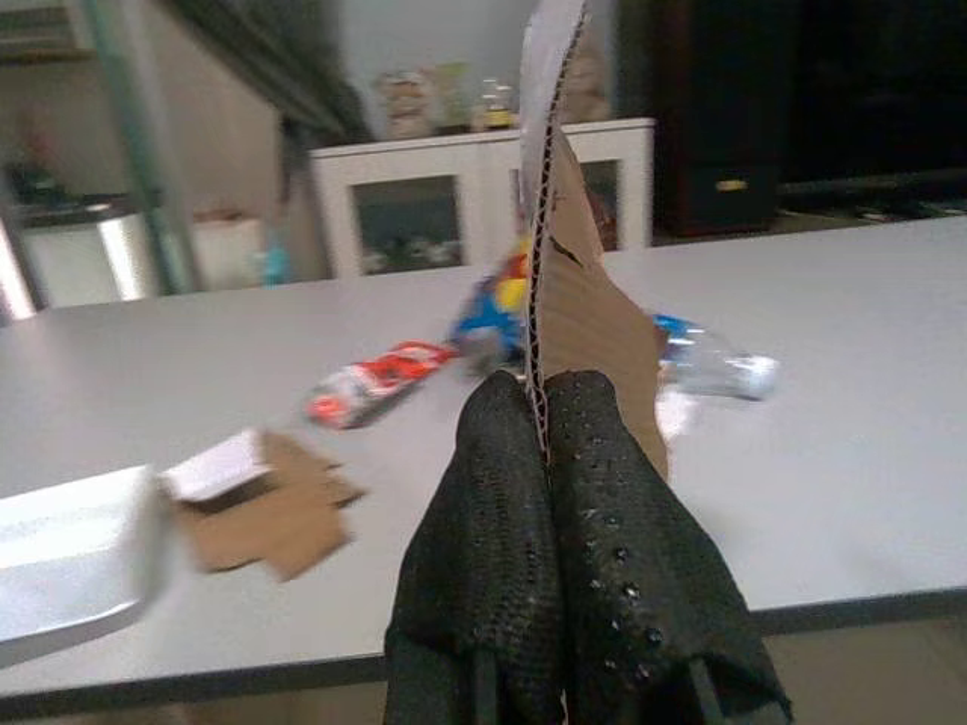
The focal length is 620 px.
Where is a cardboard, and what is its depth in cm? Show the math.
Position in the image: (280, 517)
Edges: (201, 564), (334, 464)
Span in pixels = √((334 - 201)² + (564 - 464)²) = 166 px
Actual span ≈ 9.5 cm
Distance = focal length · actual span / span in pixels = 620 · 9.5 / 166 = 35.5 cm
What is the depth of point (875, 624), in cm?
26.7
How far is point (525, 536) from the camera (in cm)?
6.2
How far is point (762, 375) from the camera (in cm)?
42.3
